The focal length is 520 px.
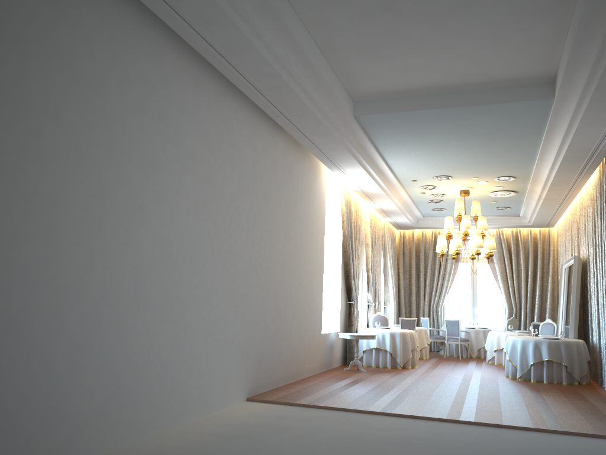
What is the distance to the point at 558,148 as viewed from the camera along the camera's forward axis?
8914 mm

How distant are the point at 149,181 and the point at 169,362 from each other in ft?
6.36

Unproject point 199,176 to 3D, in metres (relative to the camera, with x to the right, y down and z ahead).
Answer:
(-1.24, -0.60, 6.25)

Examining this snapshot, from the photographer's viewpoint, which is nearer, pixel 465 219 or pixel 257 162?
pixel 257 162

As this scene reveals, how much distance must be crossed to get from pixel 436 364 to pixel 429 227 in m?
5.65

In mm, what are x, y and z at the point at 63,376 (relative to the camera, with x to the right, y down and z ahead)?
(-1926, 1197, 4222)

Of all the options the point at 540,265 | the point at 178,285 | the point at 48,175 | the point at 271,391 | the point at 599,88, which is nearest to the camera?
the point at 48,175

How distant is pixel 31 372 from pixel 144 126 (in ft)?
8.31

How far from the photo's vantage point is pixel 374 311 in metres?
14.7

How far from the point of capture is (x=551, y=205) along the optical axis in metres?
13.3

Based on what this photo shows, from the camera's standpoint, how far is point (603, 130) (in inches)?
308

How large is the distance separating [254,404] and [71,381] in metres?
3.31

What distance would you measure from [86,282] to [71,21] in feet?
7.16

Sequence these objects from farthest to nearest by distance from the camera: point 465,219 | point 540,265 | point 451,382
1. point 540,265
2. point 465,219
3. point 451,382

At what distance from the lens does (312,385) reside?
875 centimetres

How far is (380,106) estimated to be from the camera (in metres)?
8.22

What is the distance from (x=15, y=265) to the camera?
12.5 ft

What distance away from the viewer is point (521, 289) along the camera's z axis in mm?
16776

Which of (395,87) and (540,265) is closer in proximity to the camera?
(395,87)

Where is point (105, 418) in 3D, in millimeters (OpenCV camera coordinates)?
(-1761, 1698, 4668)

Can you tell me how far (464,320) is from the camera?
23.6 meters

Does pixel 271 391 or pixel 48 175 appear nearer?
pixel 48 175

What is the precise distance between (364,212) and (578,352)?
5973 mm
